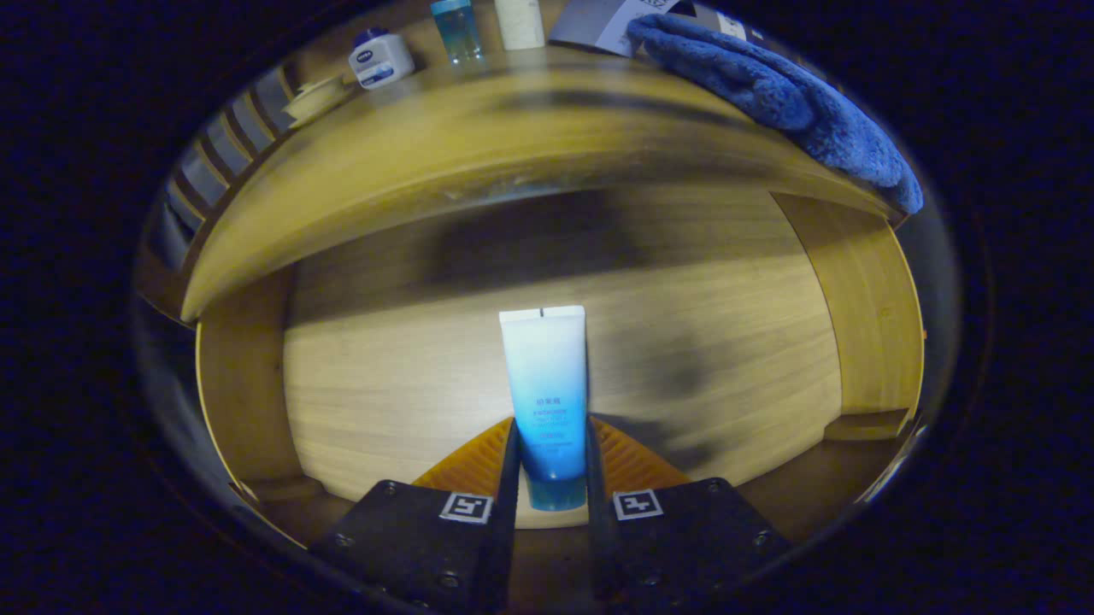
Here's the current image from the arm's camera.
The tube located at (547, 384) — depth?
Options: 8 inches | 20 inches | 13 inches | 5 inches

5 inches

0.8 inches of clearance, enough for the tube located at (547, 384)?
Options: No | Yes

No

